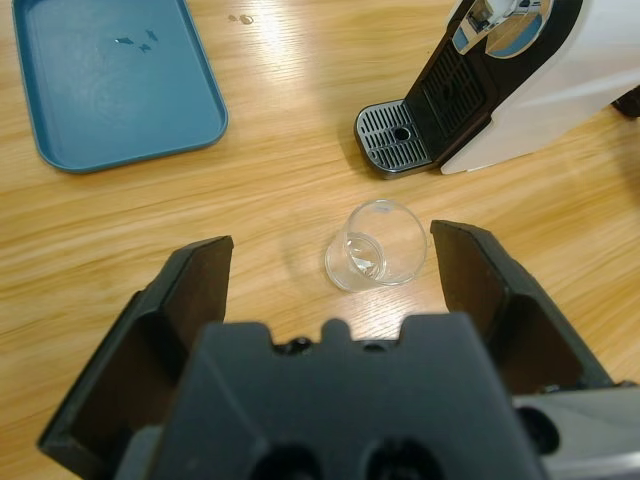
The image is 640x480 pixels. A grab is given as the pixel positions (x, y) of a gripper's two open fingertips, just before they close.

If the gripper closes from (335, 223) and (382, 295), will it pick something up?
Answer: Yes

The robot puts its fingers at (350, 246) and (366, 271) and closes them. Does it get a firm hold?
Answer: No

